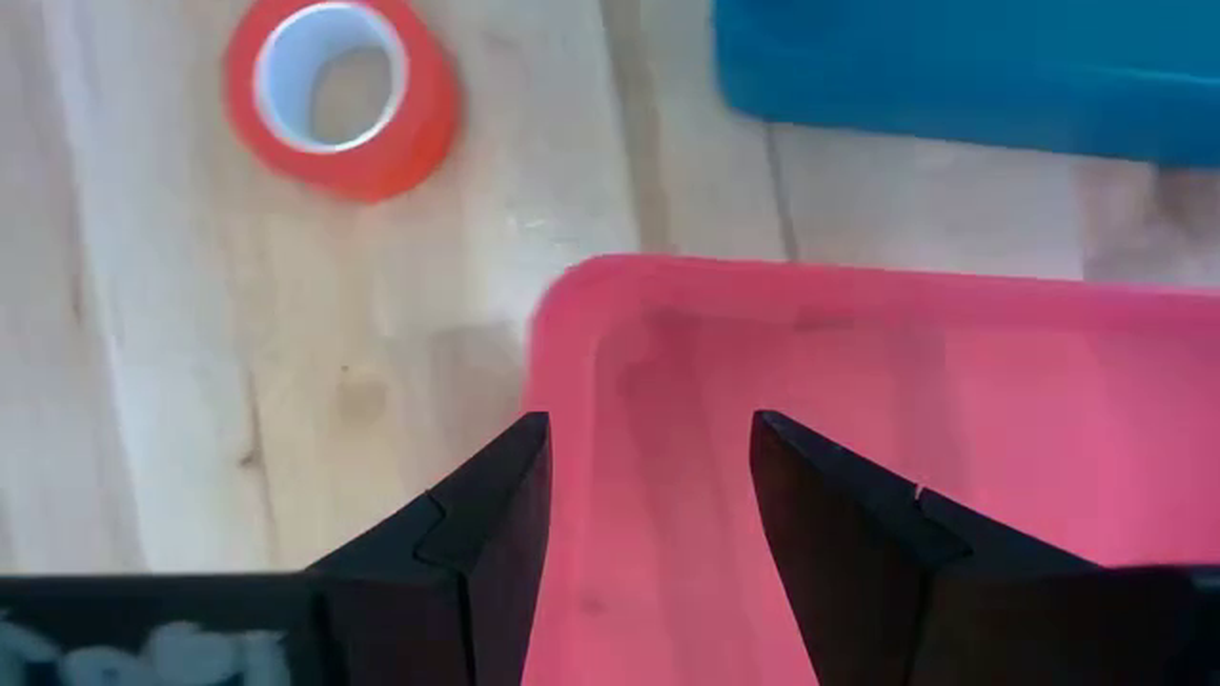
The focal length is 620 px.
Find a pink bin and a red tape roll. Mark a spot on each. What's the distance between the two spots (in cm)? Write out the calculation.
Pink bin: at (1022, 389), depth ≈ 19.0 cm
Red tape roll: at (294, 35), depth ≈ 17.7 cm
Gap across the image ≈ 24.1 cm
Depth gap = 19.0 - 17.7 = 1.3 cm
Distance = √(gap across the image² + depth gap²) = √(24.1² + 1.3²) = 24.1 cm
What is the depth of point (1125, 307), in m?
0.187
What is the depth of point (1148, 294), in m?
0.186
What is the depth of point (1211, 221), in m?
0.185
